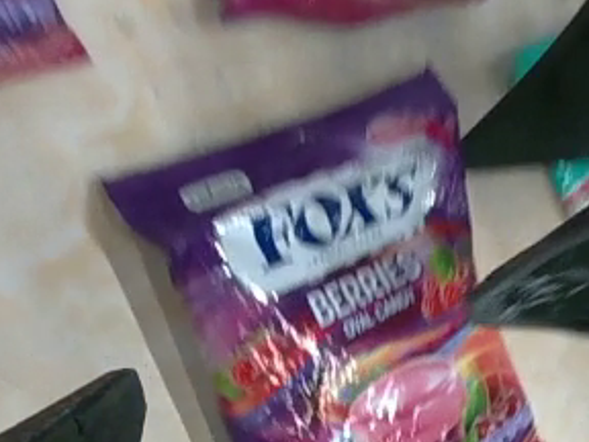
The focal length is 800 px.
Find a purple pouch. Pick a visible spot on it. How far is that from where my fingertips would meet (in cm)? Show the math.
Where the fingertips would meet: at (375, 395), depth: about 14.9 cm
Purple pouch: at (320, 332), depth: about 27.0 cm
Forward = object depth - fingertip depth = 27.0 - 14.9 = 12.1 cm
Right of the fingertips: about -1.8 cm
Down from the fingertips: about -0.5 cm
Straight-line distance = sqrt(forward^2 + right^2 + down^2) = sqrt(12.1^2 + (-1.8)^2 + (-0.5)^2) = 12.2 cm
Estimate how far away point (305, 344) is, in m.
0.266
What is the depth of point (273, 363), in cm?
26.1
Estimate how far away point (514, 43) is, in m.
0.375
